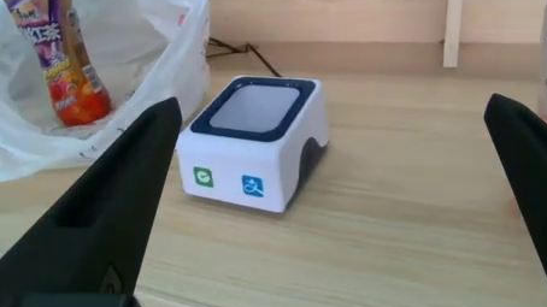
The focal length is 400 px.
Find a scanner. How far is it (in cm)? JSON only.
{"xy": [254, 137], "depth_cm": 30.3}
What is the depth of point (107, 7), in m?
0.528
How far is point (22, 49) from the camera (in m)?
0.515
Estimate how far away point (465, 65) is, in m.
0.510
